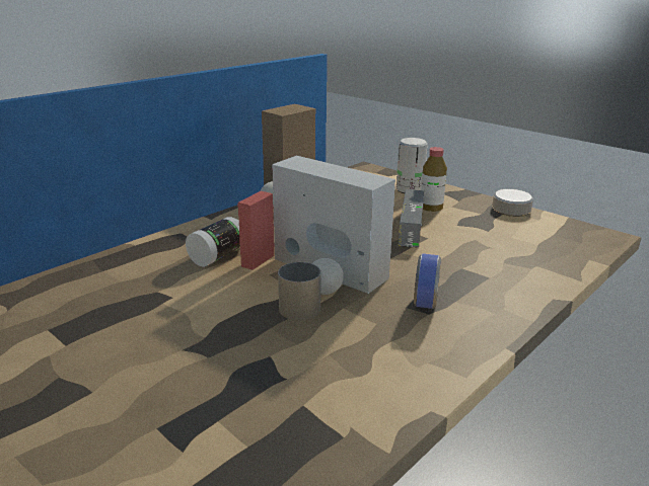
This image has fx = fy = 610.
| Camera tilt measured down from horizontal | 25 deg |
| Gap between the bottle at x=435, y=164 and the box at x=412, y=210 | 0.013 m |
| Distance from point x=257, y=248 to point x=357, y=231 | 0.200 m |
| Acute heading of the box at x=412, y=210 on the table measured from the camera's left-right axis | 80 deg |
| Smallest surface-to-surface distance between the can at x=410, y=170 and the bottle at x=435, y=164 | 0.054 m |
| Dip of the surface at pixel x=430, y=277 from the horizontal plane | 55 deg |
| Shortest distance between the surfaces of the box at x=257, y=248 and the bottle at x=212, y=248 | 0.027 m |
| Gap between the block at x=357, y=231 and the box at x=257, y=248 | 0.008 m |
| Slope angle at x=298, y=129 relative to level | 90 deg |
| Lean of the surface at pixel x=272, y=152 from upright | 0 deg |
